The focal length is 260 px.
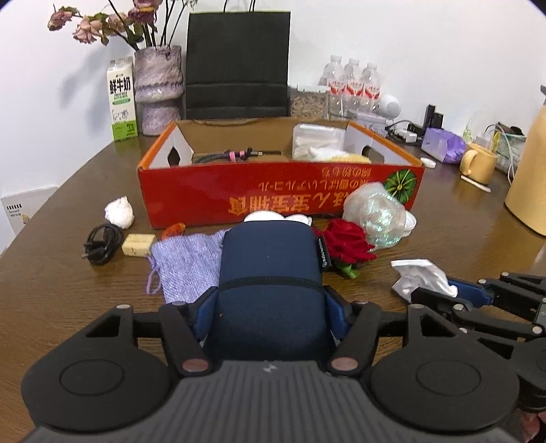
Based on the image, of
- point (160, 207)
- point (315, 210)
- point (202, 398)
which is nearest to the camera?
point (202, 398)

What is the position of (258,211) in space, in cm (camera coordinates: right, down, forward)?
(-1.3, -1.8, 26.7)

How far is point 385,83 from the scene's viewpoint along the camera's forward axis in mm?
688

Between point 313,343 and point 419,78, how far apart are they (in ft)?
3.151

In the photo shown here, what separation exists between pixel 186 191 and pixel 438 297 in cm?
23.7

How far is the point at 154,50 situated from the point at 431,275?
681 millimetres

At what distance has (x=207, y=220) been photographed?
26.3 cm

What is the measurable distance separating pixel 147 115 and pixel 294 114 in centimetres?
39.3

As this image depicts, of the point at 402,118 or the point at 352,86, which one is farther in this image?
the point at 402,118

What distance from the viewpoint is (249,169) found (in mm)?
235

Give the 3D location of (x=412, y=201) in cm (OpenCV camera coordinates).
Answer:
(18.8, -3.5, 30.1)

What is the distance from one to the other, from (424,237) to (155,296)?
11.69 inches

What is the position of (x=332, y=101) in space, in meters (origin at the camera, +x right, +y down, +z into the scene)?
(0.169, -0.347, 0.622)

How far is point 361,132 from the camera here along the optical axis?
1.352 feet

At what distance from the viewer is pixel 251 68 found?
0.540 m

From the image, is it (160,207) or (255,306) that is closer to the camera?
(255,306)

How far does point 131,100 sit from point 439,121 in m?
1.002

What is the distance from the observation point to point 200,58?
0.508 metres

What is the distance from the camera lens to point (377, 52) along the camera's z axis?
622 millimetres

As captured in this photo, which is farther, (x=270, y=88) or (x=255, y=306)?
(x=270, y=88)

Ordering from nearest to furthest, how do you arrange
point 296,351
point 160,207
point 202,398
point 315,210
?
point 202,398 < point 296,351 < point 160,207 < point 315,210

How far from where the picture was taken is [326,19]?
21.87 inches

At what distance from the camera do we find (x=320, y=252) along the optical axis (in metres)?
0.166
